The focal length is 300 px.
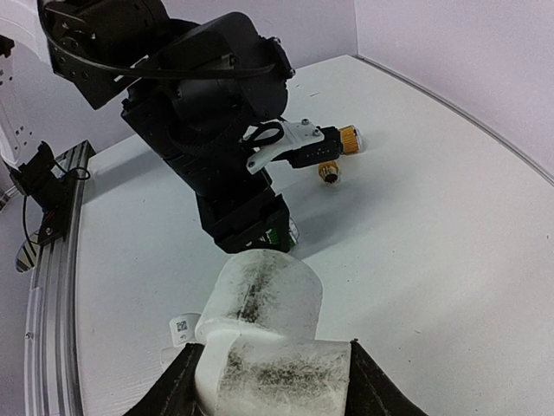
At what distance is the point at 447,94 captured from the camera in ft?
1.666

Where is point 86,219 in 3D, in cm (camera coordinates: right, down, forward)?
(-32.9, 2.1, 46.6)

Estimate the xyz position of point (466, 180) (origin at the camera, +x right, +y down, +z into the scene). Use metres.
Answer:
(0.273, -0.038, 0.355)

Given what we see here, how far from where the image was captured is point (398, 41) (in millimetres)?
565

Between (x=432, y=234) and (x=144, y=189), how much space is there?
44.3 cm

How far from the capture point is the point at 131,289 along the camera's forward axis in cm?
34.9

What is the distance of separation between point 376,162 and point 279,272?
0.365 meters

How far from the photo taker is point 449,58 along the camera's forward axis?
1.502 feet

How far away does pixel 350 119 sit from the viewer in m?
0.494

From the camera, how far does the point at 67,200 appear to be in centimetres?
49.2

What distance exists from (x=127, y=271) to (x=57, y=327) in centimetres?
13.6

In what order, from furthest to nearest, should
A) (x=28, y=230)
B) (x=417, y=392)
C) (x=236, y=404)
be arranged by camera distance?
1. (x=28, y=230)
2. (x=417, y=392)
3. (x=236, y=404)

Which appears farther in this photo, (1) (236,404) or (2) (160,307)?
(2) (160,307)

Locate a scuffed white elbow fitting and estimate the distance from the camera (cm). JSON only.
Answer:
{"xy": [268, 337], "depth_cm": 7.5}

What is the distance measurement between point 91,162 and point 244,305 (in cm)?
67.9

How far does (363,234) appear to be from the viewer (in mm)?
337

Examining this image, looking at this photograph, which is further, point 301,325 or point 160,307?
point 160,307

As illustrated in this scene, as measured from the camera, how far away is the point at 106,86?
157 mm
